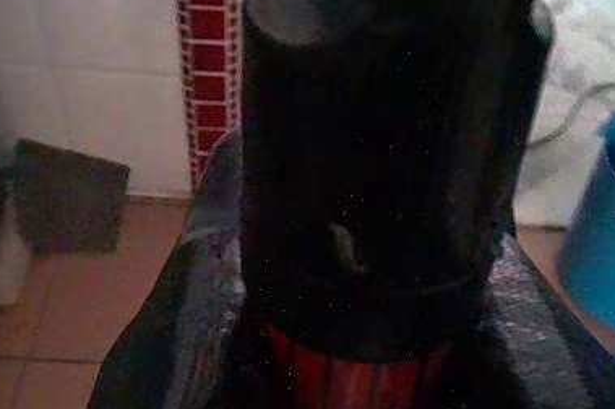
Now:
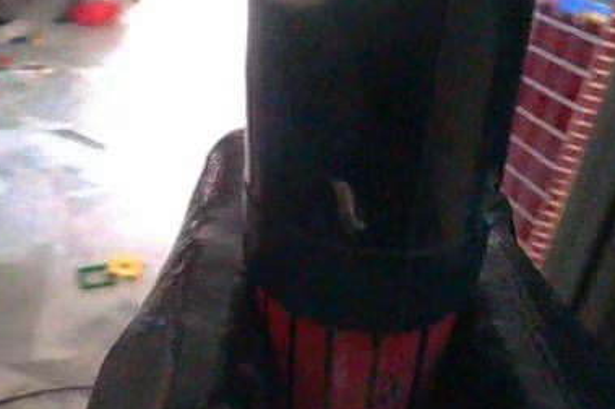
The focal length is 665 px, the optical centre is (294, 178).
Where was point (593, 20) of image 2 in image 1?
out of view
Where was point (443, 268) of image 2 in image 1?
on the gripper
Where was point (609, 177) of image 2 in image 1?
out of view
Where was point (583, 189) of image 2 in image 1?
out of view
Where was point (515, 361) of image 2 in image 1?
on the gripper
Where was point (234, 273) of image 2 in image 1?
on the gripper
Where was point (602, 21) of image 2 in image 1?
out of view
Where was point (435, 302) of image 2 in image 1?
on the gripper
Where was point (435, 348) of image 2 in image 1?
on the gripper
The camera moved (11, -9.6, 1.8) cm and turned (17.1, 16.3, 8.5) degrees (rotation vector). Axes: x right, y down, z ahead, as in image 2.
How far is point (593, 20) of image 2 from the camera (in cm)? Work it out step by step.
Match in image 1: out of view, so can't triangulate
Estimated depth ≈ 90.9 cm
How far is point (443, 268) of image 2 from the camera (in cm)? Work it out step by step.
Match in image 1: it moves with the camera, so can't triangulate
Estimated depth ≈ 6.0 cm
